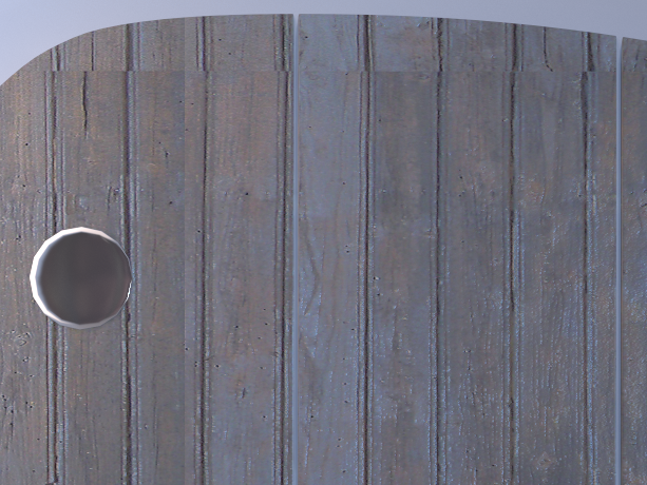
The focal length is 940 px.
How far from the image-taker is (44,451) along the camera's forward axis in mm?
1110

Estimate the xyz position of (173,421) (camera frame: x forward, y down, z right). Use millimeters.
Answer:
(1115, 216, -181)

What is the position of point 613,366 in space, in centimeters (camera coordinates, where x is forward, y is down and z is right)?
(113, 15, 35)

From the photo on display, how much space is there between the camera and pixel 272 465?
3.65ft

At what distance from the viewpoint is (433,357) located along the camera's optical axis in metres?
1.13

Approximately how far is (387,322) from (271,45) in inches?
14.3

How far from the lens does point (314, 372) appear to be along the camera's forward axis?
1.12 meters

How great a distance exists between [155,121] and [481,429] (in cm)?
54

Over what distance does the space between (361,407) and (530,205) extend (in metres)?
0.32

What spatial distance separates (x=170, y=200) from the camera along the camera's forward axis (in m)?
1.13

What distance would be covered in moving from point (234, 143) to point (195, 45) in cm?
13

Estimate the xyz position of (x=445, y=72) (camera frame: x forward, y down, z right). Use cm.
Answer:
(115, -20, 15)

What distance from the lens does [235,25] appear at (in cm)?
115

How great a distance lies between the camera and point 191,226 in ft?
3.71

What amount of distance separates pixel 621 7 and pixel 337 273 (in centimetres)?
46

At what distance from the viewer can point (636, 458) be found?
1124mm

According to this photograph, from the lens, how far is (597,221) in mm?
1141

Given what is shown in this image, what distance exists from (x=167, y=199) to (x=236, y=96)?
5.9 inches
